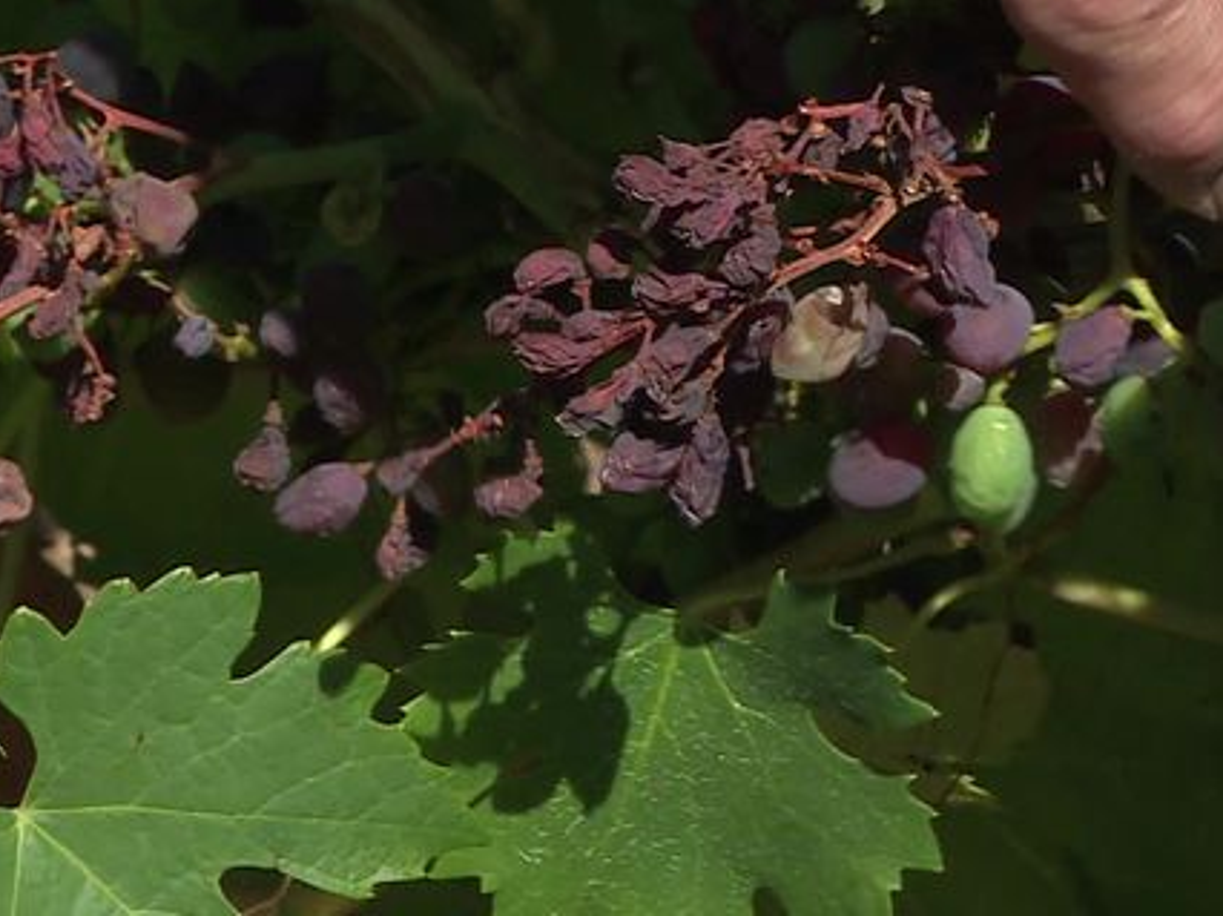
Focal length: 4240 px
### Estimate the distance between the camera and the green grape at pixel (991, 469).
About 0.491 m

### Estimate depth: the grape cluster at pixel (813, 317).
About 0.470 m

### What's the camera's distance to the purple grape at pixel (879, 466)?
About 0.498 m

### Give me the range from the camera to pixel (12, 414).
About 0.576 m

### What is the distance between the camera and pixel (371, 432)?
About 0.529 m

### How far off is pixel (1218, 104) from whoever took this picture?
About 0.479 m

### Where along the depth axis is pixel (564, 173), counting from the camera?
About 0.531 m

